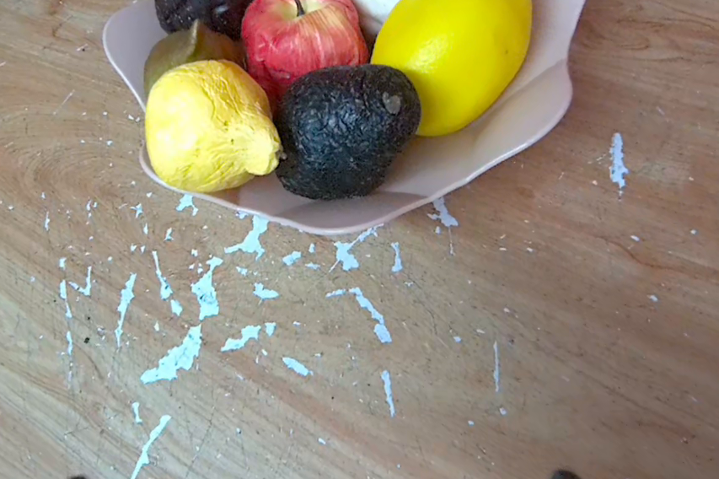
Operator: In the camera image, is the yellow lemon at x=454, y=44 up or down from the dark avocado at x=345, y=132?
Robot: Up.
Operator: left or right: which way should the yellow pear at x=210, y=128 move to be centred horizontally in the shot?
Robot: Right.
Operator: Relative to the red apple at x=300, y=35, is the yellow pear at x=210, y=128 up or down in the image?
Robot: Down.
